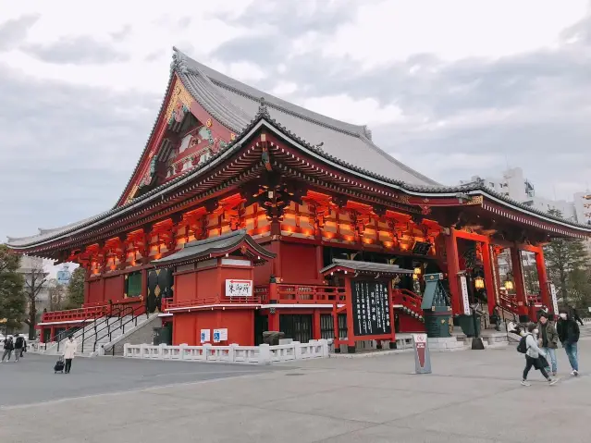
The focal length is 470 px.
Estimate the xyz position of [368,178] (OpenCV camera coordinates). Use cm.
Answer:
(324, -193, 2075)

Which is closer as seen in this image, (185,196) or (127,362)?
(127,362)

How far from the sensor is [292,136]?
17.1 meters

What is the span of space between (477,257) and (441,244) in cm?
253

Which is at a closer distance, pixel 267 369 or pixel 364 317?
pixel 267 369

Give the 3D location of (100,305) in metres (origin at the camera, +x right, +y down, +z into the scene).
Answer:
(-13.17, 5.68, 31.58)

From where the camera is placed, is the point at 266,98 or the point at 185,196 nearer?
the point at 185,196

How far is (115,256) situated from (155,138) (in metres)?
8.92

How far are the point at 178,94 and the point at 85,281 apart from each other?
55.0 feet

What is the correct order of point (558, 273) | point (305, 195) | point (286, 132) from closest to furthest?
point (286, 132), point (305, 195), point (558, 273)

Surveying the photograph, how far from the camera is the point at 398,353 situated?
17.3 metres

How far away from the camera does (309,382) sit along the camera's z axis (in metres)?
10.1

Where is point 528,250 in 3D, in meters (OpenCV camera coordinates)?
(14.78, 1.82, 29.70)

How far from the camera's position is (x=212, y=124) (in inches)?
1029

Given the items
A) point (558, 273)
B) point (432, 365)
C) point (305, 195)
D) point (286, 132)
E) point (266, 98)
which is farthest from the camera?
point (558, 273)

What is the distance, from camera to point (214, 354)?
1651 cm

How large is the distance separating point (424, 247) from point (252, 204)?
11397 mm

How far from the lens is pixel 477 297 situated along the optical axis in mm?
29793

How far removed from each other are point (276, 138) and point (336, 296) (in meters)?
7.48

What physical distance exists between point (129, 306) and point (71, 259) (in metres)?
10.6

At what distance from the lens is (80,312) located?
1109 inches

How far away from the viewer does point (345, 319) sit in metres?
20.9

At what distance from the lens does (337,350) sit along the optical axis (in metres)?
17.2
